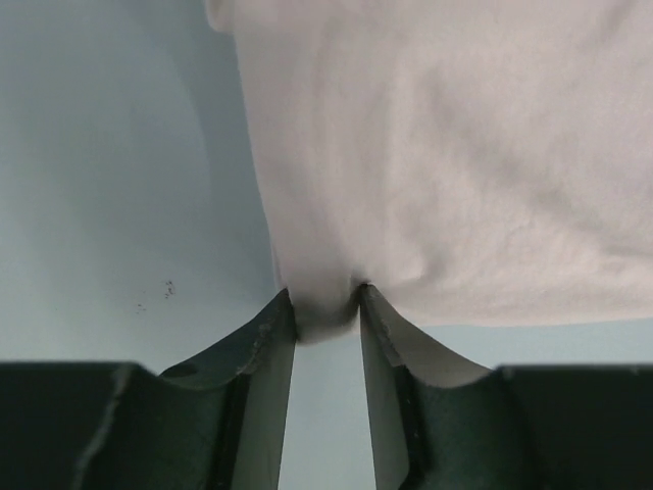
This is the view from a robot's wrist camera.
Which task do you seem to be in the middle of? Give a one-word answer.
Folding
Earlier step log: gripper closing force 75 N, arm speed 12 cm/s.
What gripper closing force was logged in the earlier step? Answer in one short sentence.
The logged gripper closing force was 75 N.
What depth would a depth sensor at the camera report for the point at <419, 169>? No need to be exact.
About 131 mm
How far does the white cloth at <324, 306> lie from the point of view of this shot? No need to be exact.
About 149 mm
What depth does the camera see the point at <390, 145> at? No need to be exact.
About 127 mm
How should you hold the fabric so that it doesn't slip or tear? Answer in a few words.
Grip firmly, pull gently
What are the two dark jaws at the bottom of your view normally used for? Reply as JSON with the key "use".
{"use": "gripping and holding objects"}
